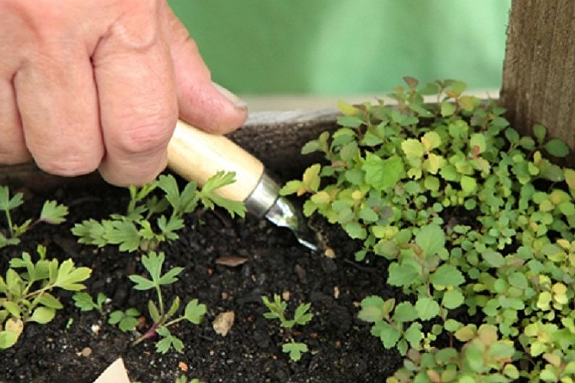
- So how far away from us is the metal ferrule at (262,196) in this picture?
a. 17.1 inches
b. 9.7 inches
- a. 17.1 inches
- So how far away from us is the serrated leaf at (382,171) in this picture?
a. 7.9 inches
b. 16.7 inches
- b. 16.7 inches
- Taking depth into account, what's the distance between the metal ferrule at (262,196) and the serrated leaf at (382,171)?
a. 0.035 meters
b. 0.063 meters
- a. 0.035 meters
